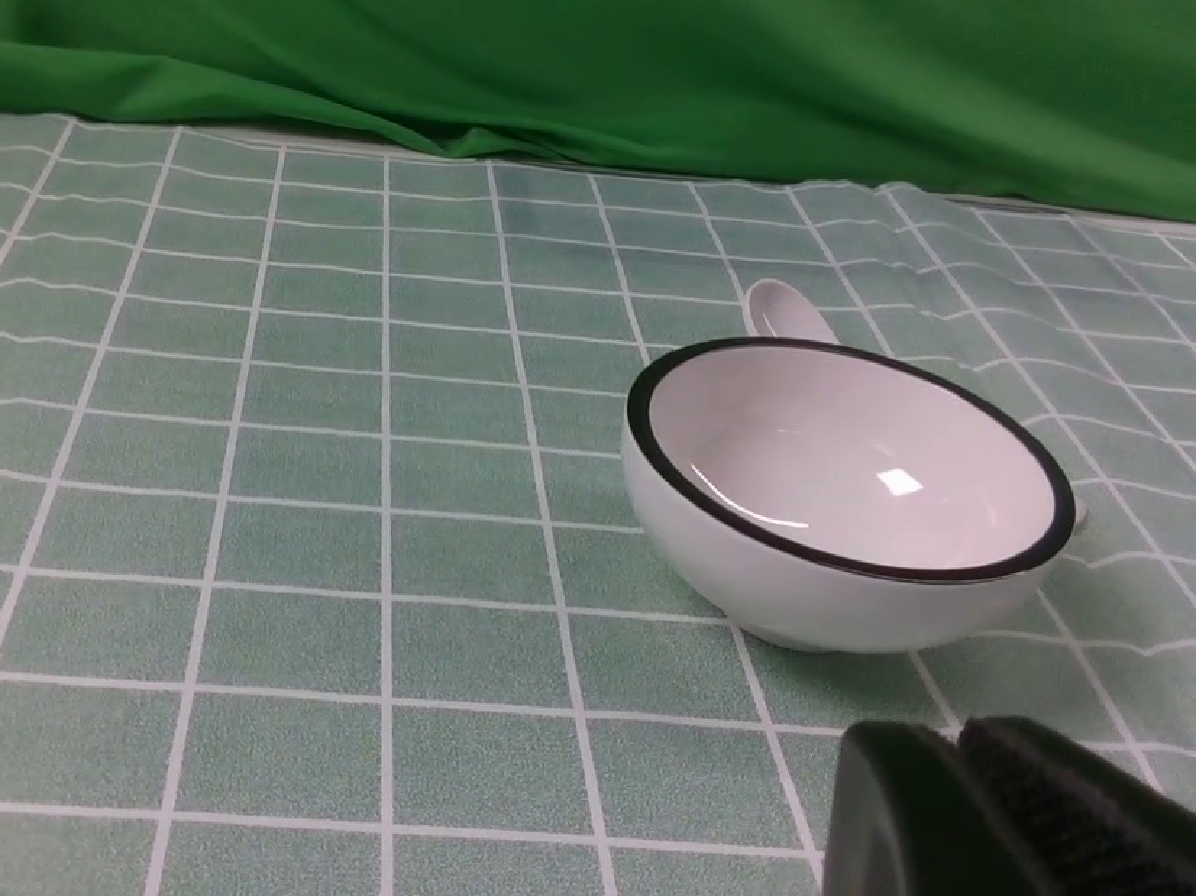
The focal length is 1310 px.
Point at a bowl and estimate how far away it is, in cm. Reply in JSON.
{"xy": [852, 504], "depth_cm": 36.5}
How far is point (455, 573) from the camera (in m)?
0.36
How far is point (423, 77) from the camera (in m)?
0.61
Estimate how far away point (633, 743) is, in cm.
31.4
